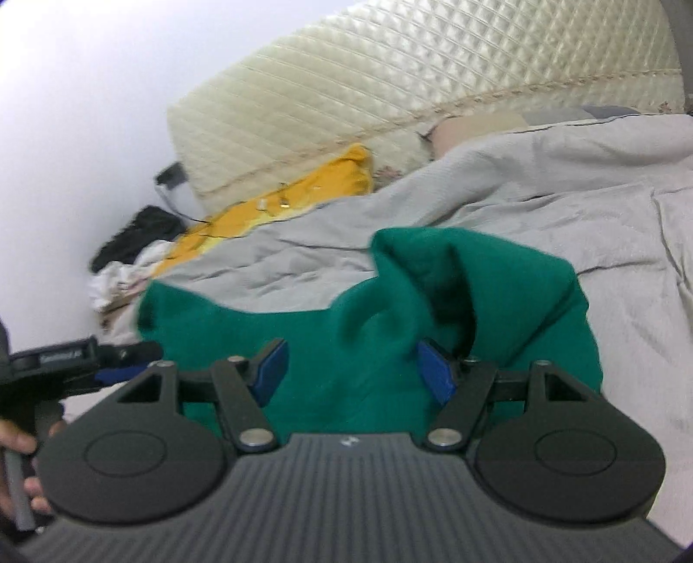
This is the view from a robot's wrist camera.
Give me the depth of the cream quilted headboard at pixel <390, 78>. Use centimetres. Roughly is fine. 73 centimetres
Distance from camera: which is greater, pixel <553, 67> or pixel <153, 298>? pixel <553, 67>
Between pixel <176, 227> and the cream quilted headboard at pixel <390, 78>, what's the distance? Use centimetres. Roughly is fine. 95 centimetres
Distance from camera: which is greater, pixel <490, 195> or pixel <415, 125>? pixel <415, 125>
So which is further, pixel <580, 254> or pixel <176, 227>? pixel <176, 227>
